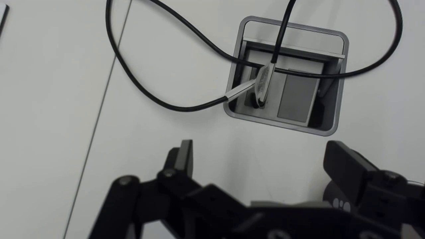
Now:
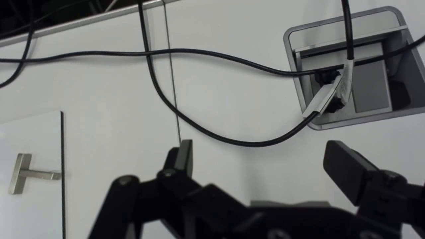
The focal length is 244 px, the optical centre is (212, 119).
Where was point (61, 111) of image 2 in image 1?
[7, 5]
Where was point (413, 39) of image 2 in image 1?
[346, 70]
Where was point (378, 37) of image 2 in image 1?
[321, 57]
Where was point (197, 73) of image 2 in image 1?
[150, 24]
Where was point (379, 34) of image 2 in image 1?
[320, 54]
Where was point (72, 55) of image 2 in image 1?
out of view
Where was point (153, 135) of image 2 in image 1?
[87, 65]
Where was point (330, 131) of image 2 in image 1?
[241, 121]
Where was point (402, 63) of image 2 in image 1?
[329, 88]
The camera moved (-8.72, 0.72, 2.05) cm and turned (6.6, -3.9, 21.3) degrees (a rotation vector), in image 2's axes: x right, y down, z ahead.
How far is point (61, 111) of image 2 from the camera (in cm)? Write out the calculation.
Match in image 1: (7, 5)
Lens distortion: small
Without the rotation = (7, 5) rotated by (-6.6, 3.9, -21.3) degrees = (19, 113)
Shift in x = 19 − 61 = -42 px
Pixels from centre = 19 − 212 = -193 px
Depth = (focal length × move right − pixels from centre × move ahead) / shift = (244 × (-8.72) − (-193) × 2.05) / (-42) = (-2127.68 − (-395.65)) / (-42) = -1732.03 / (-42) = 41.2 cm
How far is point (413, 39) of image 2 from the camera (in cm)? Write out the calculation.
Match in image 1: (346, 70)
Lens distortion: small
Without the rotation = (346, 70) rotated by (-6.6, 3.9, -21.3) degrees = (341, 48)
Shift in x = 341 − 413 = -72 px
Pixels from centre = 341 − 212 = 129 px
Depth = (focal length × move right − pixels from centre × move ahead) / shift = (244 × (-8.72) − 129 × 2.05) / (-72) = (-2127.68 − 264.45) / (-72) = -2392.13 / (-72) = 33.2 cm
